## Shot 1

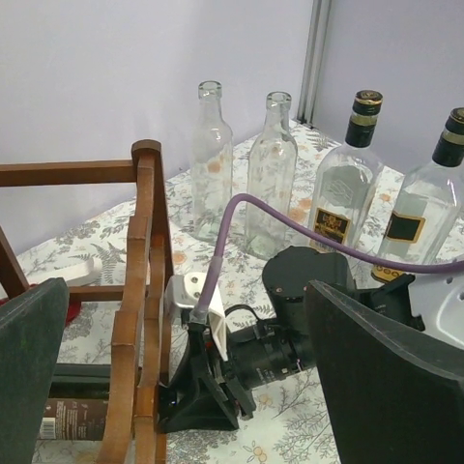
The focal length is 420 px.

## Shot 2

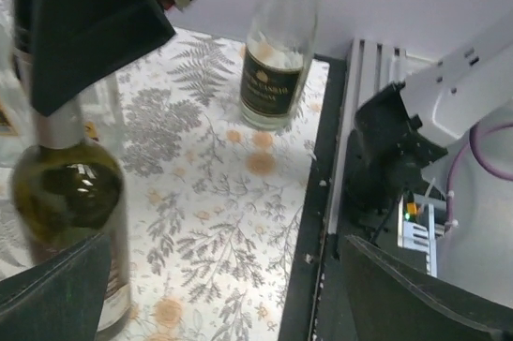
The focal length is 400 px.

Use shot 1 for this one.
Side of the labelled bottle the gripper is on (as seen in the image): left
